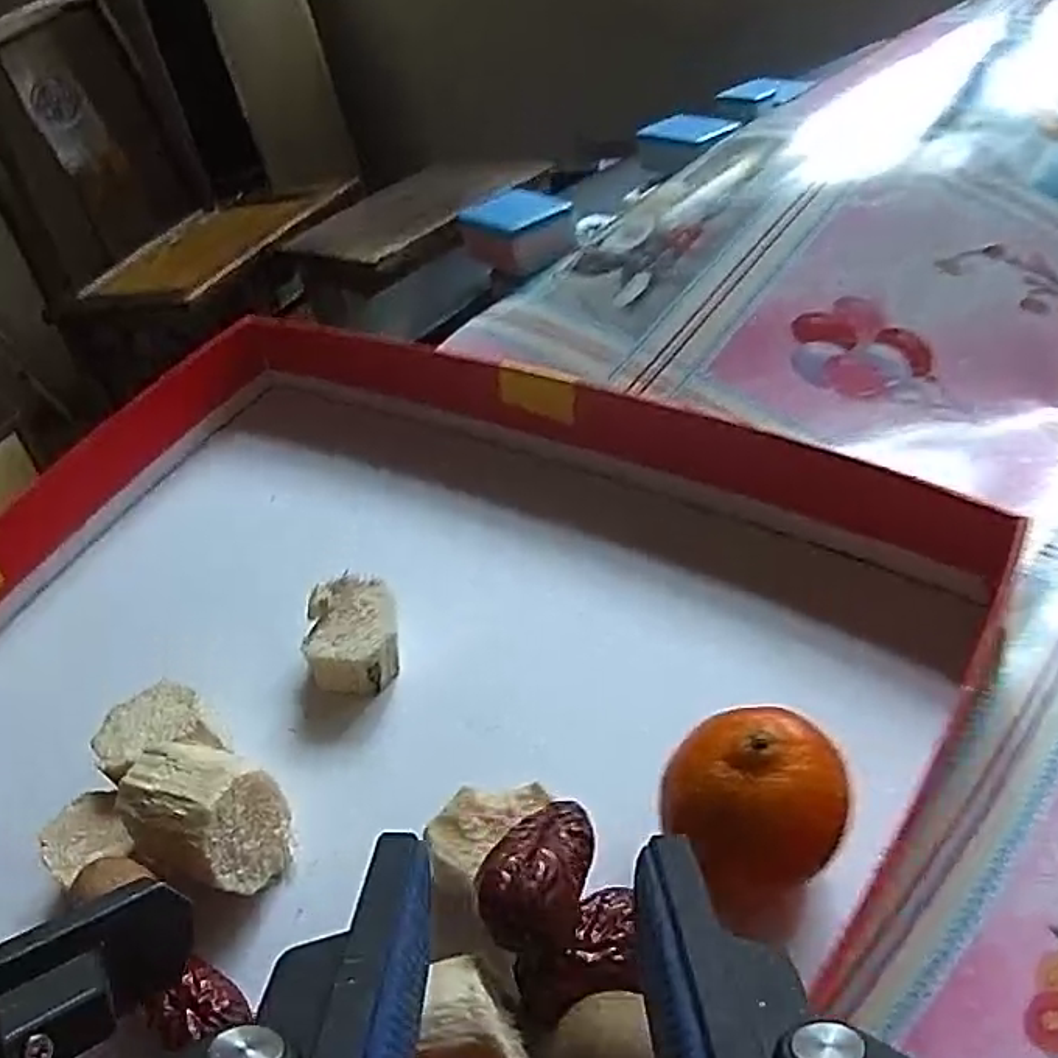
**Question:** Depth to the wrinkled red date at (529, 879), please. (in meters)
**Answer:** 0.151 m

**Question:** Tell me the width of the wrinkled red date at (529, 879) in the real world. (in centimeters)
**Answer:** 1.7 cm

